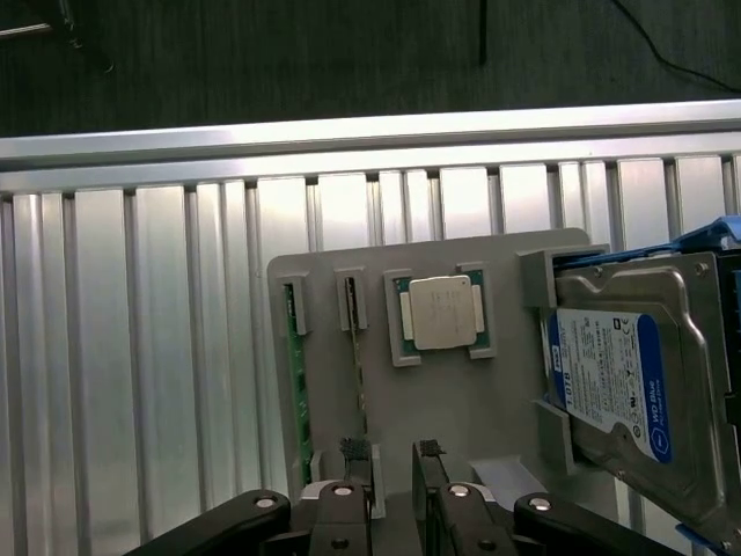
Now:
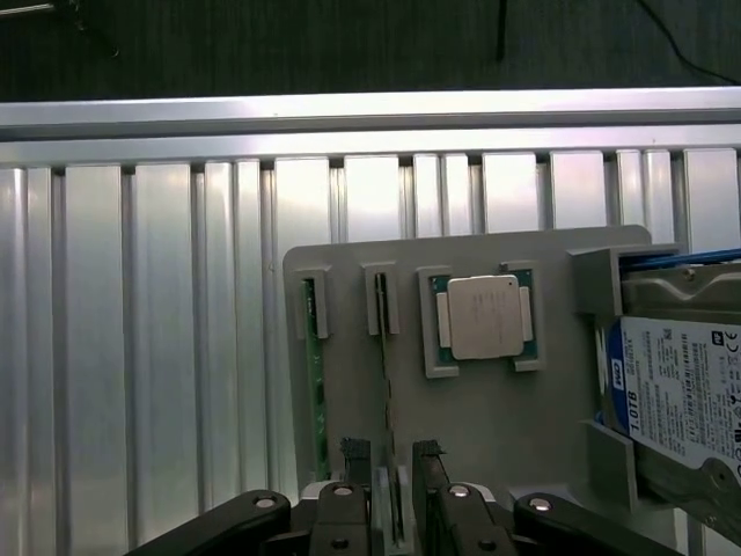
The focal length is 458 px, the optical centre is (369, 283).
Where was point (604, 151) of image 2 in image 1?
[547, 163]
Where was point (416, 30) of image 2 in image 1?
[400, 37]
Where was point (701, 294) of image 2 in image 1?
[605, 288]
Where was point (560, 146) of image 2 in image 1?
[509, 160]
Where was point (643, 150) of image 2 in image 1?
[581, 161]
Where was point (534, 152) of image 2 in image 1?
[485, 166]
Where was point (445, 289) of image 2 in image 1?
[407, 289]
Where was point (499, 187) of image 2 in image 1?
[455, 197]
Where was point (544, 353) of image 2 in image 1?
[495, 342]
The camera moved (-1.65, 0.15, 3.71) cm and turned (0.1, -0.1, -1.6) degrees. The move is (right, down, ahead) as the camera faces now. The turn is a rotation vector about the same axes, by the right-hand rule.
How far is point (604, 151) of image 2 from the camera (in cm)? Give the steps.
In image 1: (547, 163)
Lens distortion: small
With the camera's turn undone = (547, 163) rotated by (-0.1, 0.1, 1.6) degrees = (551, 169)
Shift in x = 551 - 604 = -53 px
Pixels from centre = 551 - 369 = 182 px
Depth = (focal length * move right - pixels from centre * move ahead) / shift = (458 * (-1.65) - 182 * 3.71) / (-53) = (-755.7 - 675.22) / (-53) = -1430.92 / (-53) = 27.0 cm
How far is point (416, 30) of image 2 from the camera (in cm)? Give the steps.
In image 1: (400, 37)
Lens distortion: small
With the camera's turn undone = (400, 37) rotated by (-0.1, 0.1, 1.6) degrees = (408, 39)
Shift in y = 39 - 30 = 9 px, too small to triangulate
Depth by eye ~ 112.8 cm
